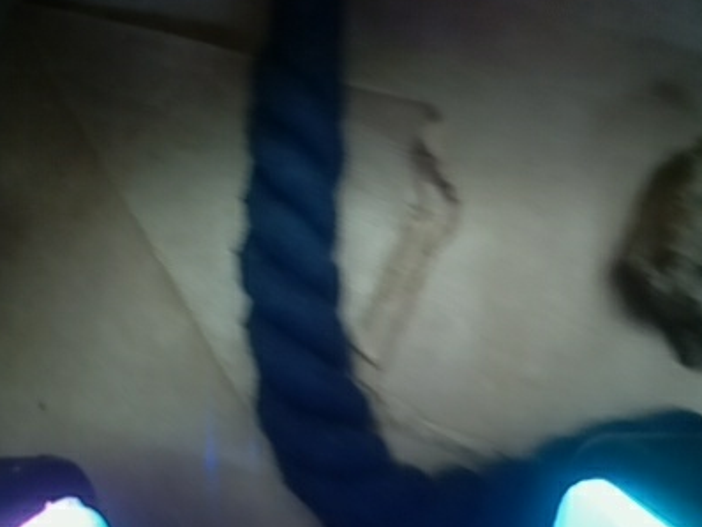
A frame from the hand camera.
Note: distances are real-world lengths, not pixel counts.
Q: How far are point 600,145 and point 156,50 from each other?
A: Looks like 3.5 in.
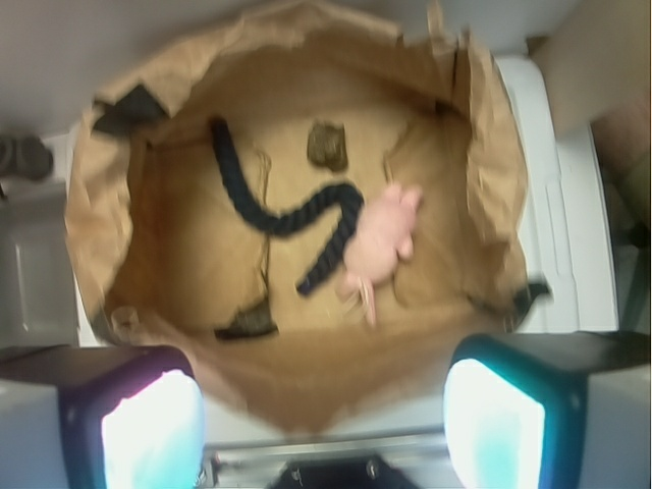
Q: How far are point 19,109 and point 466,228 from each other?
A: Looks like 14.7 in.
